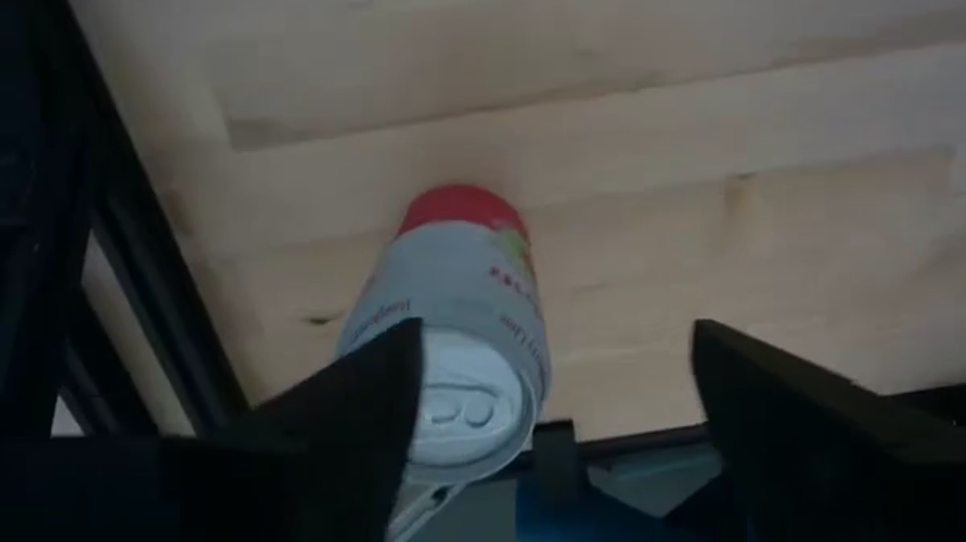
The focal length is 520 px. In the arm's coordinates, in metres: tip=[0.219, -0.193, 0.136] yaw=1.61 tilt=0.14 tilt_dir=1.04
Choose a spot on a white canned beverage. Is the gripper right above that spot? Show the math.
White canned beverage: at (453, 277)
Going straight down, the gripper lands at: (506, 172)
Offset right in the image ≈ -0.024 m
Offset up in the image ≈ -0.007 m
Image right, in the arm's axes = (cos(yaw), sin(yaw)) = (cos(1.61), sin(1.61)) = (-0.039, 0.999)
Image up, in the arm's axes = (-sin(yaw), cos(yaw)) = (-0.999, -0.039)
Move = offset right × image right + offset up × image up = -0.024 × (-0.039, 0.999) + (-0.007) × (-0.999, -0.039) = (0.008, -0.024) m
New position = tip + move = (0.219, -0.193) + (0.008, -0.024) = (0.227, -0.217) m
Distance to move = √(0.008² + (-0.024)²) = 0.025 m
Lined up (within 0.02 m)? 0.025 ≥ 0.02, so no
